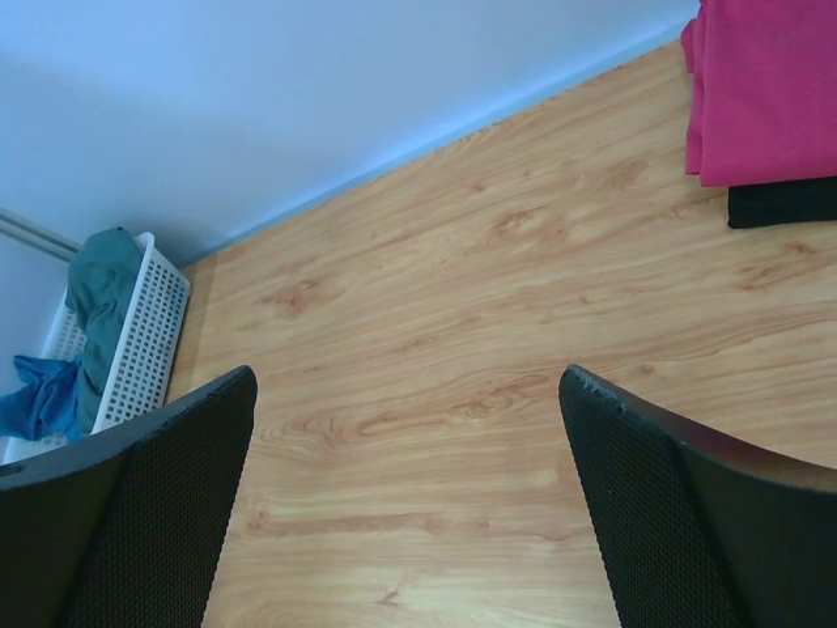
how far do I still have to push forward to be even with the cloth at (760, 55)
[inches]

11.3 in.

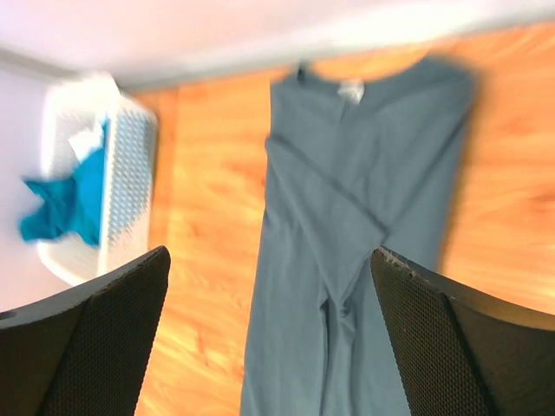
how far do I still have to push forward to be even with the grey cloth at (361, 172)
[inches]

7.4 in.

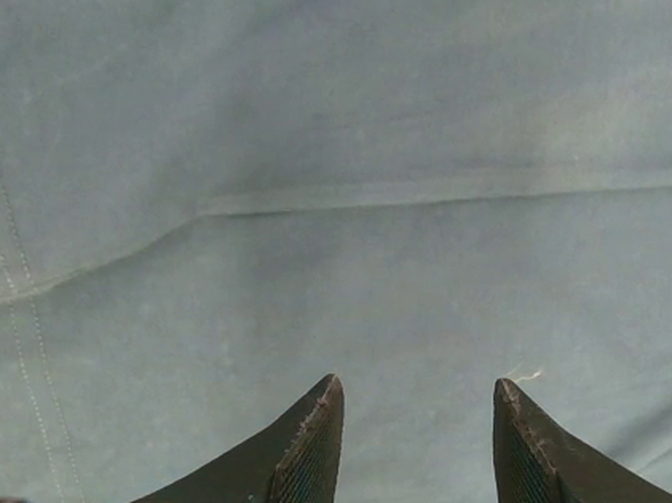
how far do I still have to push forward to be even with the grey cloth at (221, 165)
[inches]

3.3 in.

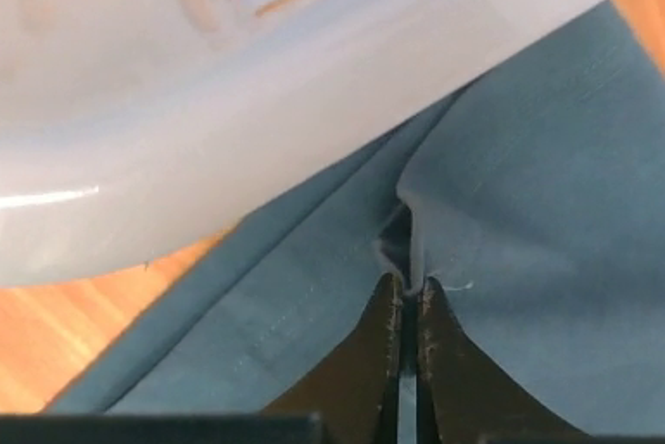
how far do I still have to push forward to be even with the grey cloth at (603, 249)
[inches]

1.6 in.

